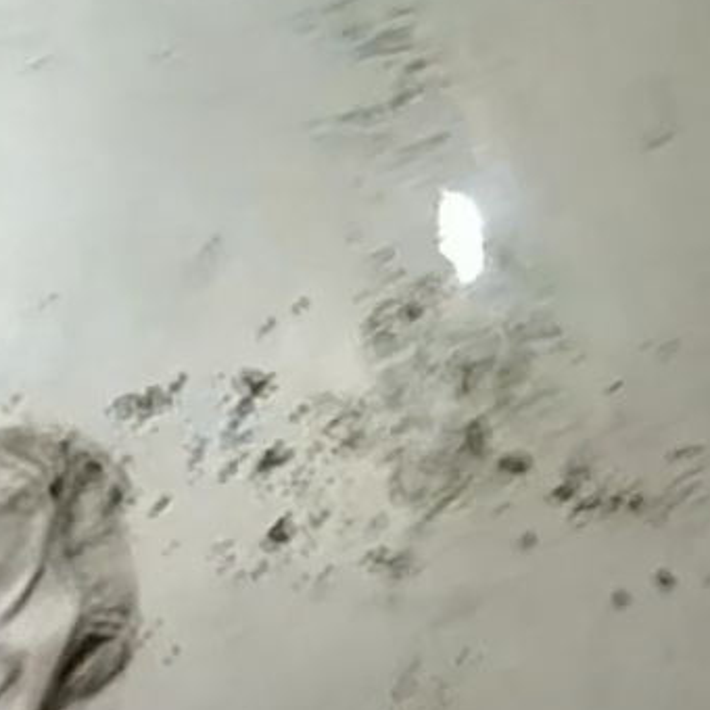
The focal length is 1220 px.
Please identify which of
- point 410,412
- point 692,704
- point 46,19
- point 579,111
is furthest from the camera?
point 46,19

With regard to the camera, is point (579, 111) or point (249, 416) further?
point (579, 111)

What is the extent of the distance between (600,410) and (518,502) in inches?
2.47

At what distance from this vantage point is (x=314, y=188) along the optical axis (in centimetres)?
66.5

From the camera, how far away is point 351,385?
0.609m

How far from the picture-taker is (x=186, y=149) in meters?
0.686

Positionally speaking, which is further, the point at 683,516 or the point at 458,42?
the point at 458,42

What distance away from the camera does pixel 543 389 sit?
598 mm

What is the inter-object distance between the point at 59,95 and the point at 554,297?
1.016ft

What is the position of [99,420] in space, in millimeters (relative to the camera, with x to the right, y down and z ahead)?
(-126, 33, 606)

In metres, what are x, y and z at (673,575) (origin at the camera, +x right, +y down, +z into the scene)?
(0.145, 0.100, 0.544)

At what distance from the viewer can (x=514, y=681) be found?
0.532m

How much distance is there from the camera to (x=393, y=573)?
1.835 feet

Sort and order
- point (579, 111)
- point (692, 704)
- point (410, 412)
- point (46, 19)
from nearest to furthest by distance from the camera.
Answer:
point (692, 704)
point (410, 412)
point (579, 111)
point (46, 19)

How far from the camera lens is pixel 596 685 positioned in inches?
20.81

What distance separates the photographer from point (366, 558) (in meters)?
0.564

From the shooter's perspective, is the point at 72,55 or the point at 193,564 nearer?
the point at 193,564

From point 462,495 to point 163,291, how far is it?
0.640 feet

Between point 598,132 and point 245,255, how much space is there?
0.659 feet

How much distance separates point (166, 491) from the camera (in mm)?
584

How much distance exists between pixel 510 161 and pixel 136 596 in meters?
0.302

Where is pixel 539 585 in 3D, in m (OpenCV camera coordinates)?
(0.085, 0.106, 0.548)

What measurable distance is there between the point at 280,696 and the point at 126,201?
0.290 m
